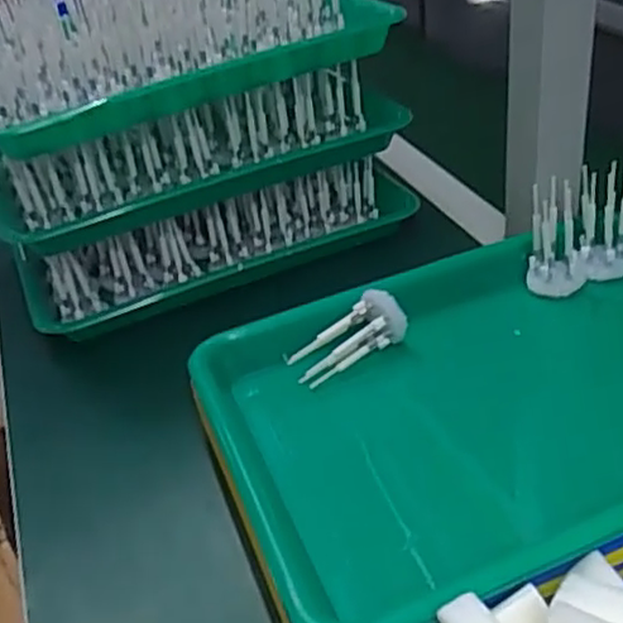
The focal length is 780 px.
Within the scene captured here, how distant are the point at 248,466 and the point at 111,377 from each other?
204 mm

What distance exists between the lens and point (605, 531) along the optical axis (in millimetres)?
332

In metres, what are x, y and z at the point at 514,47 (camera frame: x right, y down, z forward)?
(0.150, -0.193, 0.578)

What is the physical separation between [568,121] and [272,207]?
0.845 feet

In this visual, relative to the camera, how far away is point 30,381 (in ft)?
1.946

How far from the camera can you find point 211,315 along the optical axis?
63.8 centimetres

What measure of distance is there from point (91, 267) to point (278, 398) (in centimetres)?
30.2

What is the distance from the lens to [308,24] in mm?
631

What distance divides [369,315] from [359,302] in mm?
11

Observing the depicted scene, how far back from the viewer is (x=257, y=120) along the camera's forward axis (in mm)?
634

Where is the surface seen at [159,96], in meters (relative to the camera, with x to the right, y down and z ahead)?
(-0.101, -0.144, 0.541)

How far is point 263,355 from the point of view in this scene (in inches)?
19.82

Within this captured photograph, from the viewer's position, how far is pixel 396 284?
1.748 ft

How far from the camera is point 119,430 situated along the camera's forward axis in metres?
0.554

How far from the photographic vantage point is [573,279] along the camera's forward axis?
0.526 metres

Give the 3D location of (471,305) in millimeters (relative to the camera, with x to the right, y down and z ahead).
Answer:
(113, -4, 544)
